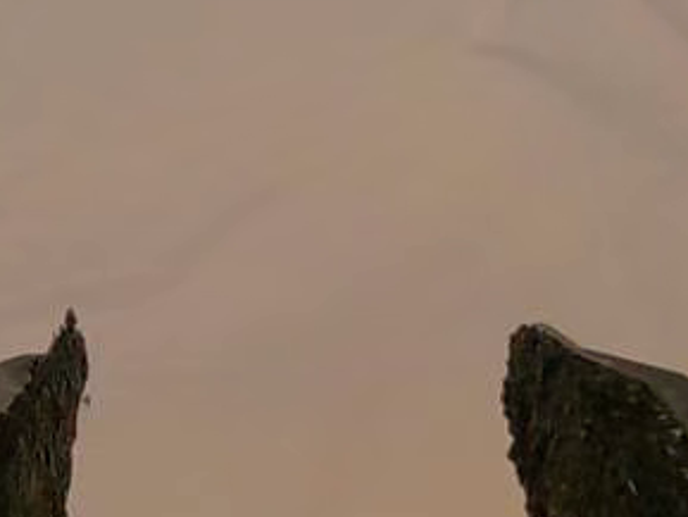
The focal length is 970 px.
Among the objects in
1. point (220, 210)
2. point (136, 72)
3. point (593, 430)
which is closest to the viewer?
point (593, 430)

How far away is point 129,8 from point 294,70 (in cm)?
11.4

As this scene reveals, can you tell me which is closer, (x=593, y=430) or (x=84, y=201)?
(x=593, y=430)

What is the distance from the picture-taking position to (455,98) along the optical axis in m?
0.35

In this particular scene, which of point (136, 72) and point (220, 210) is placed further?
point (136, 72)

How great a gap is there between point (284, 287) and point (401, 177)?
2.28 inches

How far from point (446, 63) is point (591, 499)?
0.951 feet

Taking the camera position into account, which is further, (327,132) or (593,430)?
(327,132)

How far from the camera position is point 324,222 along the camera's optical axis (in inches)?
12.14

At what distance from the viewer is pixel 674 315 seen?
0.853 ft

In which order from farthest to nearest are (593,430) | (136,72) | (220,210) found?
(136,72) → (220,210) → (593,430)

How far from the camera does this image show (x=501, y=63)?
14.13 inches

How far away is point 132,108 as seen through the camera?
1.245 feet

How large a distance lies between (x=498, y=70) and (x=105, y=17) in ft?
0.63

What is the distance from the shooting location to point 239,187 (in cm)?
32.9

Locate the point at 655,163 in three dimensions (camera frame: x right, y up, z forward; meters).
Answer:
(0.091, 0.028, 0.305)

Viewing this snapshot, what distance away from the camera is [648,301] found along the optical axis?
0.868ft

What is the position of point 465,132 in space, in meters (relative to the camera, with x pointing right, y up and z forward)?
(0.039, 0.041, 0.331)

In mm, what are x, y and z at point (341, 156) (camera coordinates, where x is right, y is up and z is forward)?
(-2, 34, 333)

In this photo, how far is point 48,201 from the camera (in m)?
0.34

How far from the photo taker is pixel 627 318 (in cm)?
26.1

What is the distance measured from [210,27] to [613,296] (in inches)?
8.85

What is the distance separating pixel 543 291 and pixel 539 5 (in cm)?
15.3
